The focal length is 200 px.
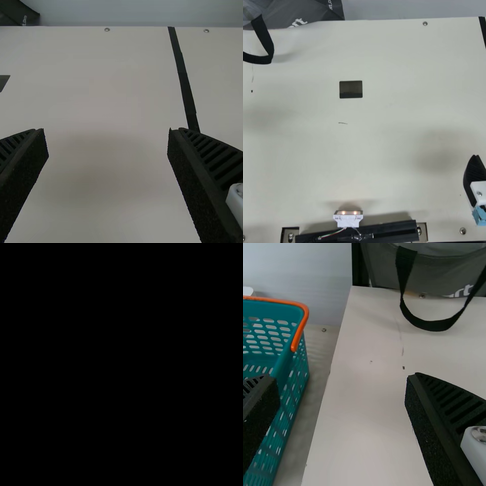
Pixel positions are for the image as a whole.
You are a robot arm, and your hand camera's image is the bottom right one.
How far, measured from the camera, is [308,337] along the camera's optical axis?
22.65 inches

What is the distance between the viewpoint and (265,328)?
436 mm

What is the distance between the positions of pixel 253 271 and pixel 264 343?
360 millimetres

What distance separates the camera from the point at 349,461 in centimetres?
26.7

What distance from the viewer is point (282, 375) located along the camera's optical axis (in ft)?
0.952

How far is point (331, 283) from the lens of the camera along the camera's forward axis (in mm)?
679

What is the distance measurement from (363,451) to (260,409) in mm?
212

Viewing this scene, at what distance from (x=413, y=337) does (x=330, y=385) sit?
0.621 feet

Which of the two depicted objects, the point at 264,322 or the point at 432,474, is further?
the point at 264,322

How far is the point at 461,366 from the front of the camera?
36.0 centimetres

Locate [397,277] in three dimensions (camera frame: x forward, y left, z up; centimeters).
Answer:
(41.9, -6.9, 18.6)

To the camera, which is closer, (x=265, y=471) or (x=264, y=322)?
(x=265, y=471)

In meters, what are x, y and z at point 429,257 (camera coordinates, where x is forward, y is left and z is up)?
(0.262, -0.085, 0.142)

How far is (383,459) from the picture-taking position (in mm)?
271

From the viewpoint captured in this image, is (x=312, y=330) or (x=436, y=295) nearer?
(x=436, y=295)

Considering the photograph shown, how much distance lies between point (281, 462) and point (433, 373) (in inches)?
13.37

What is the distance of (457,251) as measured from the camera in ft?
1.675

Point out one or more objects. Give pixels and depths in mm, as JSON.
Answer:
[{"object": "basket", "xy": [289, 365], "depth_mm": 314}]
